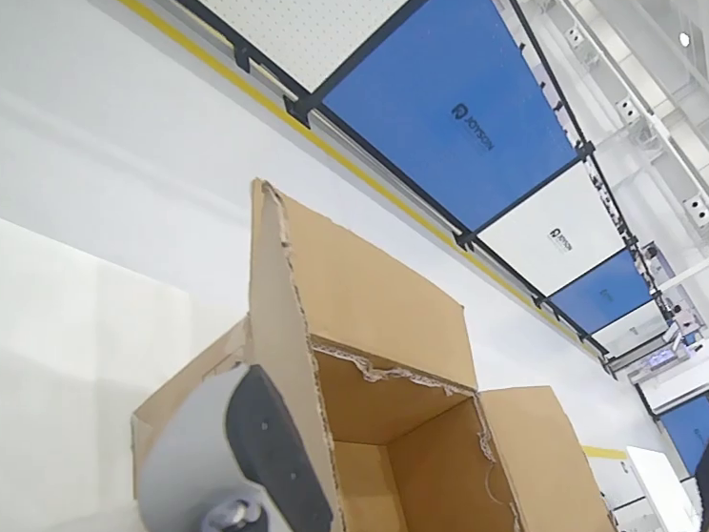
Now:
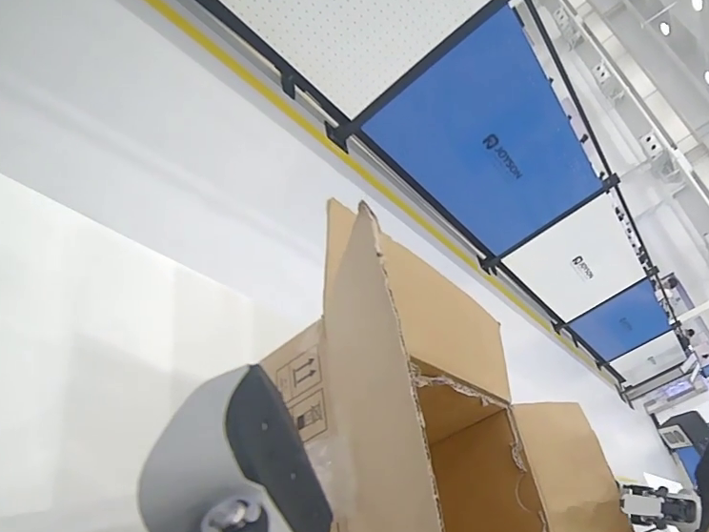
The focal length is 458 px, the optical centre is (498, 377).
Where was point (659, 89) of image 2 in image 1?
[634, 52]
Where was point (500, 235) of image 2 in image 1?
[476, 210]
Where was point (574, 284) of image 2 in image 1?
[553, 257]
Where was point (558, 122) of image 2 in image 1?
[530, 90]
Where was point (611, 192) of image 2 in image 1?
[587, 160]
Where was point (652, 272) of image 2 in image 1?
[631, 241]
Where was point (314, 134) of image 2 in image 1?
[273, 110]
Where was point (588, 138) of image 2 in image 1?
[561, 106]
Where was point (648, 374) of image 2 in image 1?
[631, 344]
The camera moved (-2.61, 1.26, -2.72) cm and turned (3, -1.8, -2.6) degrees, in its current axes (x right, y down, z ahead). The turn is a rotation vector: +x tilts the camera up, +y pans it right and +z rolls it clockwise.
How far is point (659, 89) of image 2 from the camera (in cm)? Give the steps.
Same point in image 1: (634, 52)
Lens distortion: too large to triangulate
Depth ≈ 644.6 cm
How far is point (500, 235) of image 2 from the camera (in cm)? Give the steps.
Same point in image 1: (476, 210)
Lens distortion: small
Without the rotation = (476, 210) rotated by (-3, 1.8, 2.6) degrees = (498, 236)
Parallax in x = 498 - 500 = -2 px, too small to triangulate
Depth ≈ 318.5 cm
